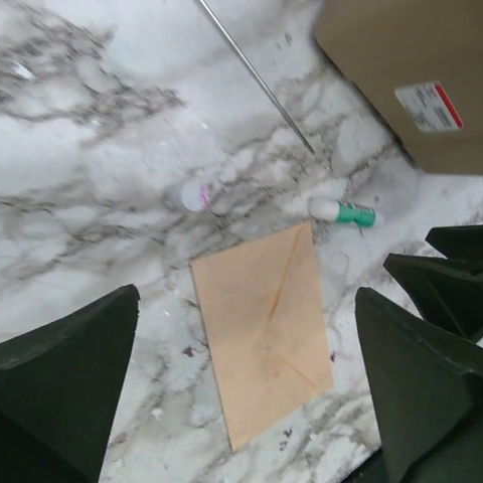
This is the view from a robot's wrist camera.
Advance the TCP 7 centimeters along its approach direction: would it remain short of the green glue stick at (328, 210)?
Yes
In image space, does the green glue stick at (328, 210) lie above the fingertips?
Yes
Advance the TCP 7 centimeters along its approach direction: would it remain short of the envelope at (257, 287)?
Yes
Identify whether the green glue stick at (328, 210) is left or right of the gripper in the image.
Right
